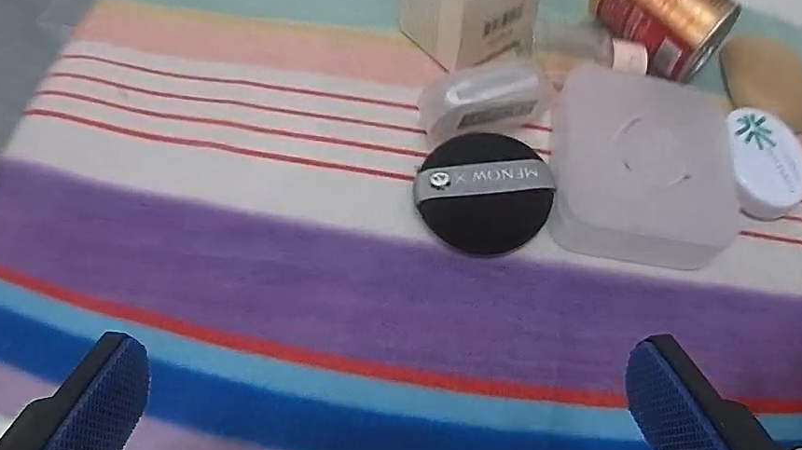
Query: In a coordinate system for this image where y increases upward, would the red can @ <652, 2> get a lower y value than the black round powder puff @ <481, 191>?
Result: No
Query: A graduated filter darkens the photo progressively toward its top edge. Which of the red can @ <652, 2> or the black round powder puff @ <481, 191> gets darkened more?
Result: The red can
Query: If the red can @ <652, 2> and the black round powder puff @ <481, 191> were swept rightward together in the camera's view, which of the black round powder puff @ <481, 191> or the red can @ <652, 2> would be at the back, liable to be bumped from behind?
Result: The black round powder puff
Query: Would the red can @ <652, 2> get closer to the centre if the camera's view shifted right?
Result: Yes
